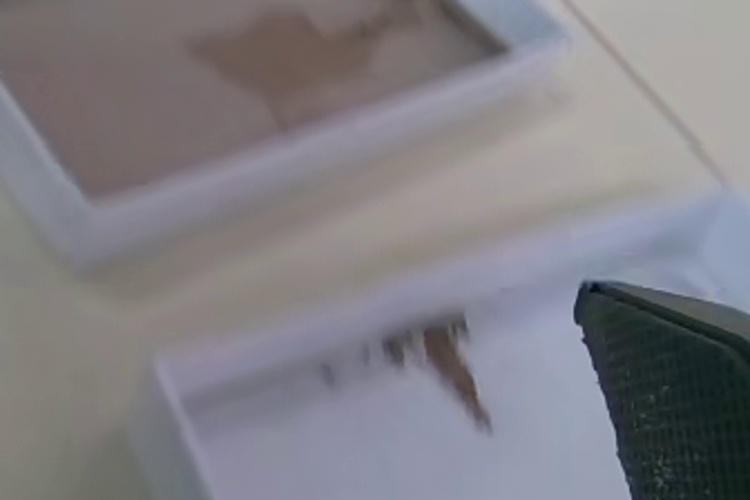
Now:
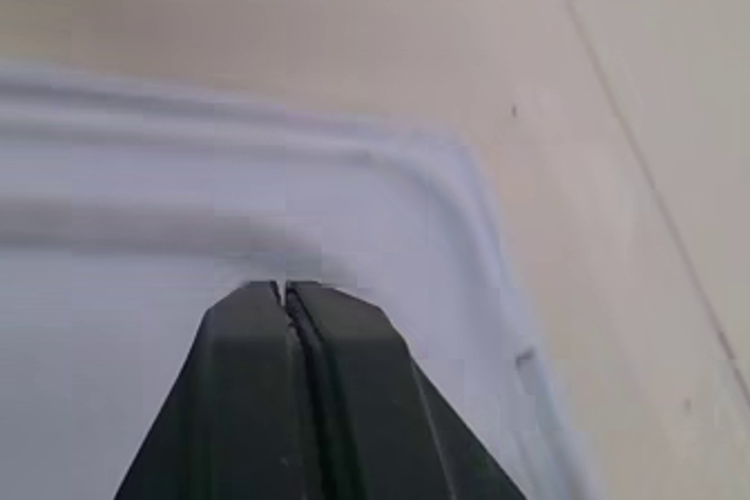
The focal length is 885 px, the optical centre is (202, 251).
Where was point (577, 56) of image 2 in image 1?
out of view
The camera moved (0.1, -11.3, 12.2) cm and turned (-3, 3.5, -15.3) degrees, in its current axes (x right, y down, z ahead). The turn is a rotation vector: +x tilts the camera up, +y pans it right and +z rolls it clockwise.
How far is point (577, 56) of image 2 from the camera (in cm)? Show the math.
In image 1: out of view, so can't triangulate
Depth by eye ~ 25.2 cm
